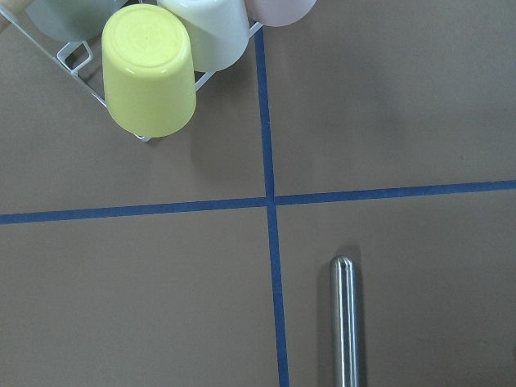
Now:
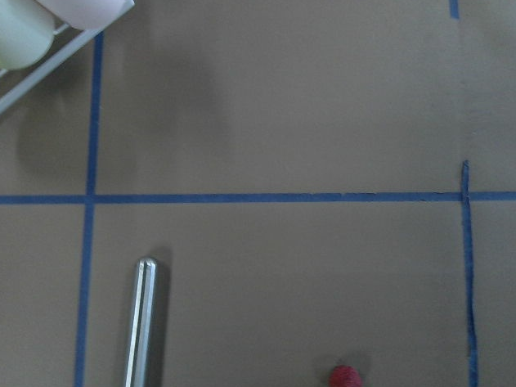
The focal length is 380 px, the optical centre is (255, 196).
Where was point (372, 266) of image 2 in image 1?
out of view
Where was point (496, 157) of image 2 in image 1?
out of view
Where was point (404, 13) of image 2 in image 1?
out of view
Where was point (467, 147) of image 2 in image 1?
out of view
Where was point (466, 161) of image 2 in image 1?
out of view
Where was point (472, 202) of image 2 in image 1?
out of view
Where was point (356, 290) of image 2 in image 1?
out of view
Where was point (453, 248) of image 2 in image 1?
out of view
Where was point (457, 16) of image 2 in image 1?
out of view
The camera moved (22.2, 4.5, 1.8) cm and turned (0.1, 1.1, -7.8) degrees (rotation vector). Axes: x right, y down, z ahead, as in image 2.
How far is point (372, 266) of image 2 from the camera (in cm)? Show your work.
In image 1: out of view, so can't triangulate
Estimated depth ≈ 37.9 cm
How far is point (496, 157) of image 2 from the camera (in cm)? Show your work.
In image 1: out of view, so can't triangulate
Estimated depth ≈ 39.3 cm
